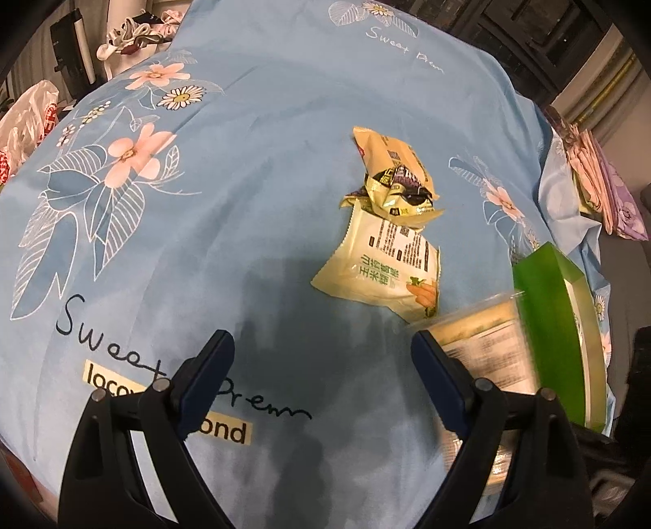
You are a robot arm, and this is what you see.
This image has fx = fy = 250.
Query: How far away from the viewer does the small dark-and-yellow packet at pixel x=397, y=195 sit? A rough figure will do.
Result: 0.17 m
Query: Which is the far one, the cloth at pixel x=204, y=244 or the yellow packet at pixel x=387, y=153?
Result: The yellow packet
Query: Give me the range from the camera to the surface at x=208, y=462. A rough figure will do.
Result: 0.09 m
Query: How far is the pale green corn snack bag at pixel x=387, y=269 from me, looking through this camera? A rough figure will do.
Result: 0.17 m
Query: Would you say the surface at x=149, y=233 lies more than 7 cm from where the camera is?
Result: Yep
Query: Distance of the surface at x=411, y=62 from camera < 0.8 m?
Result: Yep
